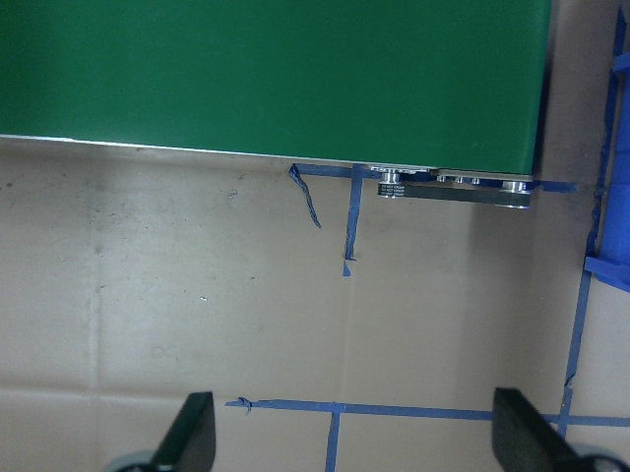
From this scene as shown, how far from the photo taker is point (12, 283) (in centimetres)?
44.6

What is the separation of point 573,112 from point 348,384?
34.3 cm

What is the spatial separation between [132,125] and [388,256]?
256 millimetres

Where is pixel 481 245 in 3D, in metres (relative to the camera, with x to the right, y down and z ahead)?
(0.161, 0.009, 0.449)

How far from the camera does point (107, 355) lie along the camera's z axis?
0.457m

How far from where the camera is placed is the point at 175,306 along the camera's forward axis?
0.451 m

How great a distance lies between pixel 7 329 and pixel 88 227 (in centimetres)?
13.4

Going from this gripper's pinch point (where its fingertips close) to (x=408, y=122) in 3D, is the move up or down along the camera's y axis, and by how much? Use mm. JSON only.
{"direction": "up", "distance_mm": 148}

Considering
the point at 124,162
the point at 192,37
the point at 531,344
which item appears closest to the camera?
the point at 192,37

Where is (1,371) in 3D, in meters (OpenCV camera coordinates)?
(-0.317, 0.136, 0.457)

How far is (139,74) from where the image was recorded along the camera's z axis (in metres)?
0.358

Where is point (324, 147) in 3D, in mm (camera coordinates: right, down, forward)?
(6, -71, 366)

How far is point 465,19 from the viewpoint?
356 mm

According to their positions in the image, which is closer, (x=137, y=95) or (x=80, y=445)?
(x=137, y=95)

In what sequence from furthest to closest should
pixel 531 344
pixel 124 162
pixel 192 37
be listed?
1. pixel 531 344
2. pixel 124 162
3. pixel 192 37

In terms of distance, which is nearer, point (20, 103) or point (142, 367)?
point (20, 103)

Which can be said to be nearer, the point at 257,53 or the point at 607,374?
the point at 257,53

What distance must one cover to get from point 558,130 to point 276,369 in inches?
14.18

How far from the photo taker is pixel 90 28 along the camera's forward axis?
353 mm

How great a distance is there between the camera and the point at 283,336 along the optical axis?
0.457 m

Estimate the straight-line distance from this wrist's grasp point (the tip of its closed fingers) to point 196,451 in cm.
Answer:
5.7

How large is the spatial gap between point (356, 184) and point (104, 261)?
0.255 meters

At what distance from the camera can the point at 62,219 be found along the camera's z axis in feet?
1.438

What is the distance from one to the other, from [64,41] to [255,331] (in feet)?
0.982

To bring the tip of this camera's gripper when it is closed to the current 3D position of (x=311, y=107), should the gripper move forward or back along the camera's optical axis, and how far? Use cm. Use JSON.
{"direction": "forward", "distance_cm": 20.3}

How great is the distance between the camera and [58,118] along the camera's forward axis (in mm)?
360

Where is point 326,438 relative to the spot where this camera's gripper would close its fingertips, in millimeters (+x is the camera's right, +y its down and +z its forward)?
(-2, 151, 312)
